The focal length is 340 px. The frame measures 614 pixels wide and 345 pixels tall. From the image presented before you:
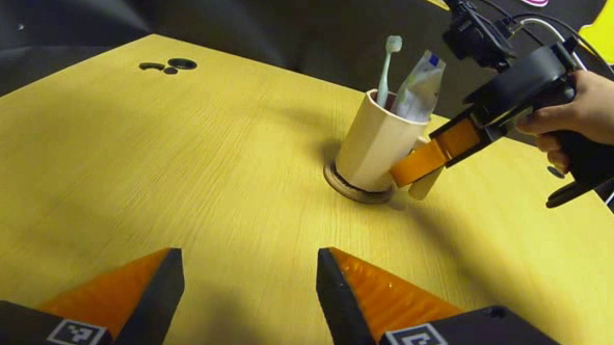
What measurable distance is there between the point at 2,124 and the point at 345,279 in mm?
382

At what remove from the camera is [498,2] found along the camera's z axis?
0.488 metres

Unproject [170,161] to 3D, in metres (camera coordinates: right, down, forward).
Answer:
(-0.140, -0.009, 0.324)

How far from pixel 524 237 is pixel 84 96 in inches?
24.91

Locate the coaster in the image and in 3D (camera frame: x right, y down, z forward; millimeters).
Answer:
[353,191], at (52, 25, 370)

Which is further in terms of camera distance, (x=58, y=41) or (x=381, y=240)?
(x=58, y=41)

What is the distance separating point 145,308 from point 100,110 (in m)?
0.346

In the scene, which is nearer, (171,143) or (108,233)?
(108,233)

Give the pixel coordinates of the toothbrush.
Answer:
(388, 67)

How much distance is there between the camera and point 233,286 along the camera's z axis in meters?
0.232

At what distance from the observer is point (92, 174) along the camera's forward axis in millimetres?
266

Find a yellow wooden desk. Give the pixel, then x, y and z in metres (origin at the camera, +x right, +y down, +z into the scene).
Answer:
[91,162], at (-0.207, -0.002, 0.276)

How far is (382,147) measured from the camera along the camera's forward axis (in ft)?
1.119

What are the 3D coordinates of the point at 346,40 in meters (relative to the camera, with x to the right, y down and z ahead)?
(0.085, -0.289, 0.601)

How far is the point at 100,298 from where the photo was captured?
9.9 centimetres

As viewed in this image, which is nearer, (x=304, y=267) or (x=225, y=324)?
(x=225, y=324)

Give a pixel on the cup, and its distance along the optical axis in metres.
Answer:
(369,143), 0.347 metres

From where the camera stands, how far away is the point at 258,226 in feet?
0.961

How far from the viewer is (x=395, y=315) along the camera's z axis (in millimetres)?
106

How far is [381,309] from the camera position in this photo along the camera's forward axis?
111 mm

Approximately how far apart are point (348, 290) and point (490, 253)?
0.989 ft

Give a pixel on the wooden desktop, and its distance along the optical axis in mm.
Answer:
[132, 182], 279 mm
